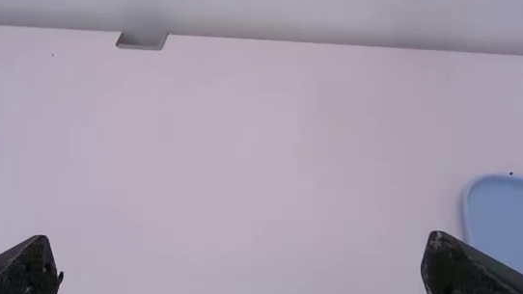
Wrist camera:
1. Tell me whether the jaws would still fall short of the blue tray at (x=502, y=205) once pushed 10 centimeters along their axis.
yes
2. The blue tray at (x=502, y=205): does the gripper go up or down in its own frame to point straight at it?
down
